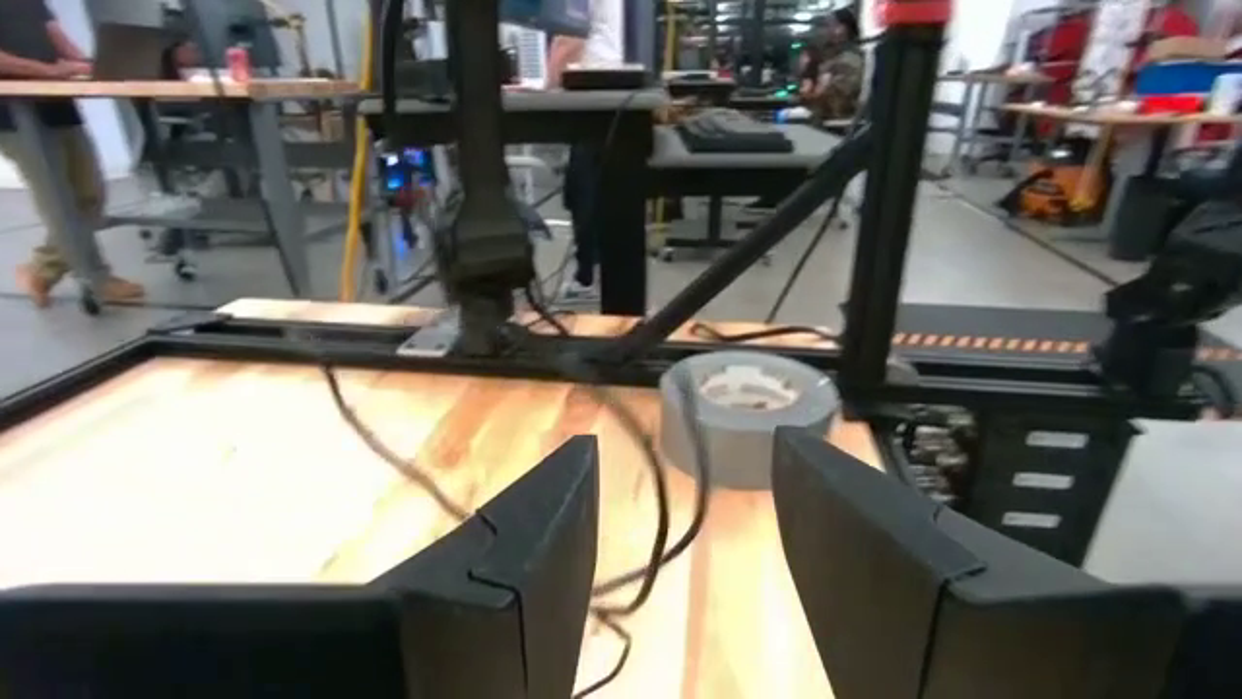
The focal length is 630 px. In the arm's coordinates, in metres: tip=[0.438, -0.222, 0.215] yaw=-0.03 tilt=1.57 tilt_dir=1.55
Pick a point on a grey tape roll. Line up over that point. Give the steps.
Grey tape roll: at (748, 412)
Spot straight below the gripper: below the picture
Gap right in the picture: about 0.080 m
Gap up in the picture: about 0.322 m
Picture right, in the arm's axes = (cos(yaw), sin(yaw)) = (cos(-0.03), sin(-0.03)) = (1.000, -0.030)
Picture up, in the arm's axes = (-sin(yaw), cos(yaw)) = (0.030, 1.000)
Move = gap right * picture right + gap up * picture up = 0.080 * (1.000, -0.030) + 0.322 * (0.030, 1.000) = (0.090, 0.320) m
Target = tip + move = (0.438, -0.222) + (0.090, 0.320) = (0.528, 0.098) m
Length of the move = sqrt(0.090^2 + 0.320^2) = 0.332 m
Lined up already (within 0.02 m)? 0.332 >= 0.02, so no
